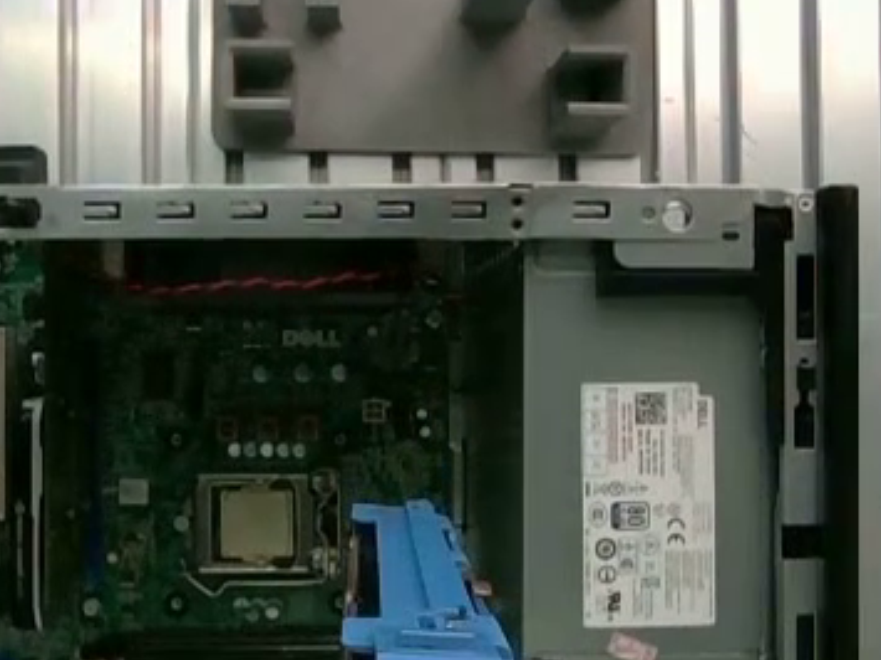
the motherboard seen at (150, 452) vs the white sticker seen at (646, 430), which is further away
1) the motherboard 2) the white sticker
1
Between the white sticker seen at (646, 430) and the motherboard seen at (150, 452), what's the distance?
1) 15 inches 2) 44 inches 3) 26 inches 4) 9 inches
4
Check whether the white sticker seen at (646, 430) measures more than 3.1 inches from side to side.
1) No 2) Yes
1
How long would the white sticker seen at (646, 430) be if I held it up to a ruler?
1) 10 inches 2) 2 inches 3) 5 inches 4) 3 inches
4
